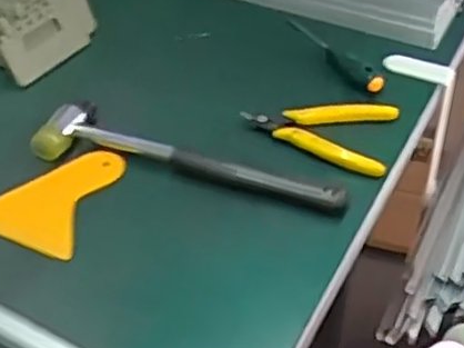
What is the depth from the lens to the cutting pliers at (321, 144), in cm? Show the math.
Opposite edges: (243, 112), (382, 177)
Actual span parallel to the image plane ≈ 12.3 cm
Apparent span = √((382 − 243)² + (177 − 112)²) = 153 px
Focal length ≈ 720 px
Distance from the camera = focal length × actual span ÷ apparent span = 720 × 12.3 ÷ 153 = 57.9 cm
